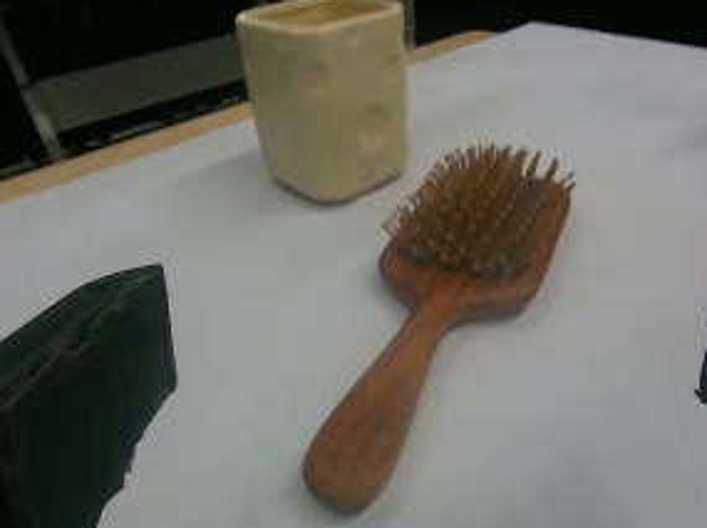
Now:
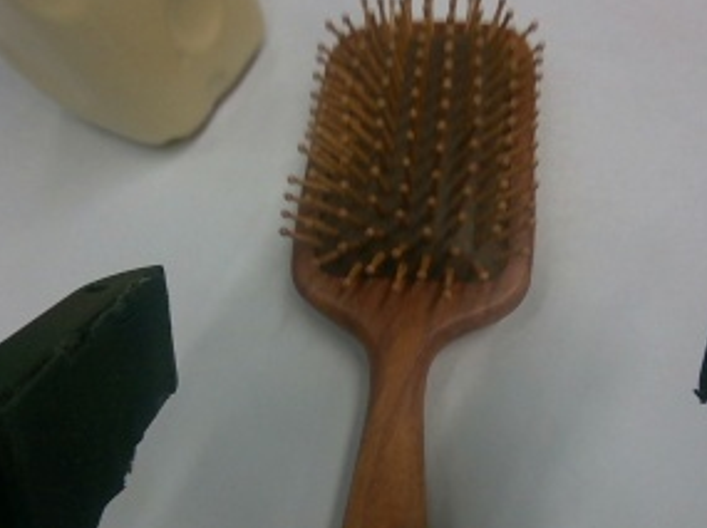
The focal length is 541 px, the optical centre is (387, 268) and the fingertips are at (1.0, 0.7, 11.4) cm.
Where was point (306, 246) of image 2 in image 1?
[395, 243]
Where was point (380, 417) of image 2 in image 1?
[401, 337]
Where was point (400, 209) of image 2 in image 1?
[458, 232]
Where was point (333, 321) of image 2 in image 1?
[394, 294]
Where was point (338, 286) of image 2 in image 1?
[406, 267]
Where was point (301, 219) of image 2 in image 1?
[398, 226]
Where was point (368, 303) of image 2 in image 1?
[423, 276]
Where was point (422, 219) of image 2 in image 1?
[472, 240]
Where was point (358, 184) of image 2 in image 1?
[437, 216]
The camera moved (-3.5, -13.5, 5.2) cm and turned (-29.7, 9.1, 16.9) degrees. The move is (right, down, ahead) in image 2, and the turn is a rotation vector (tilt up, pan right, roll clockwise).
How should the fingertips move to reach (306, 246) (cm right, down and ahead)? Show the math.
In image 1: (395, 243)
Lens distortion: small
Corrected for the turn = (395, 243) rotated by (29.7, -9.1, -16.9) degrees = (245, -60)
Shift in y = -60 - 246 = -306 px
Pixels from centre = -60 - 268 = -328 px
Depth = (focal length * move down - pixels from centre * move ahead) / shift = (541 * (-13.5) - (-328) * 5.2) / (-306) = (-7303.5 - (-1705.6)) / (-306) = -5597.9 / (-306) = 18.3 cm
Right of the camera = (x - centre x) * depth / focal length = (306 - 387) * 18.3 / 541 = -2.7 cm
Down from the camera = (y - centre y) * depth / focal length = (246 - 268) * 18.3 / 541 = -0.7 cm
From the fingertips = (right, down, depth) - fingertips = (-2.7, -0.7, 18.3) - (1.0, 0.7, 11.4) = (-3.7, -1.4, 6.9) cm
Between the fingers? no
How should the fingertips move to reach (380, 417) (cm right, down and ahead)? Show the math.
In image 1: (401, 337)
Lens distortion: small
Corrected for the turn = (401, 337) rotated by (29.7, -9.1, -16.9) degrees = (288, 54)
Shift in y = 54 - 417 = -363 px
Pixels from centre = 54 - 268 = -214 px
Depth = (focal length * move down - pixels from centre * move ahead) / shift = (541 * (-13.5) - (-214) * 5.2) / (-363) = (-7303.5 - (-1112.8)) / (-363) = -6190.7 / (-363) = 17.1 cm
Right of the camera = (x - centre x) * depth / focal length = (380 - 387) * 17.1 / 541 = -0.2 cm
Down from the camera = (y - centre y) * depth / focal length = (417 - 268) * 17.1 / 541 = 4.7 cm
From the fingertips = (right, down, depth) - fingertips = (-0.2, 4.7, 17.1) - (1.0, 0.7, 11.4) = (-1.2, 4.0, 5.7) cm
Between the fingers? no
